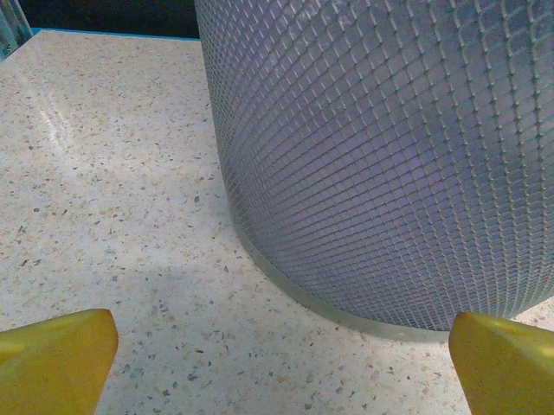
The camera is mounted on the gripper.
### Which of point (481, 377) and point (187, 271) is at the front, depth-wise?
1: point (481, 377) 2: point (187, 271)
1: point (481, 377)

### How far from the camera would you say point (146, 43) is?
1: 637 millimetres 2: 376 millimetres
2: 376 millimetres

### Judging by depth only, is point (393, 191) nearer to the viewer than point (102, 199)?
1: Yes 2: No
1: Yes

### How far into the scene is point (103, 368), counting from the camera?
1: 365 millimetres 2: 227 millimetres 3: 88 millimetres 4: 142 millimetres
3: 88 millimetres

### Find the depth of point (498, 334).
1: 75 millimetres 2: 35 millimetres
1: 75 millimetres

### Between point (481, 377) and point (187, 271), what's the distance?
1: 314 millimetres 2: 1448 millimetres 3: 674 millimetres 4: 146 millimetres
4: 146 millimetres

